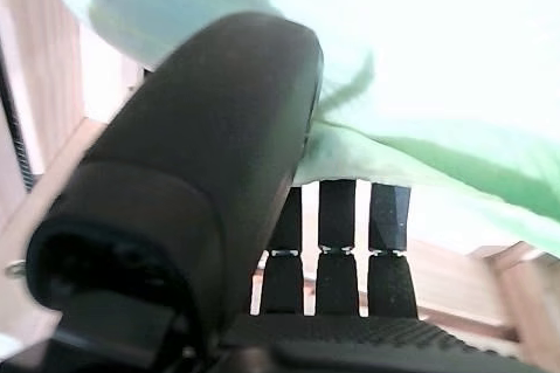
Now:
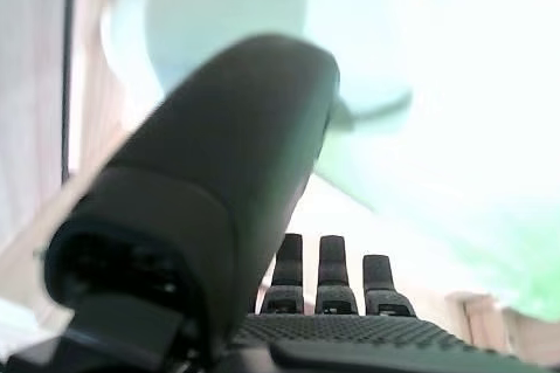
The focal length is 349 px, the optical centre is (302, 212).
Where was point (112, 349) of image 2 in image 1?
on the gripper
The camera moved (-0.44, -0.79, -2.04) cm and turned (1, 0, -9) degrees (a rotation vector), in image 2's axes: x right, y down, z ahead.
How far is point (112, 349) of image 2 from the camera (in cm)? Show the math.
Match in image 1: it moves with the camera, so can't triangulate
Depth by eye: about 4.4 cm
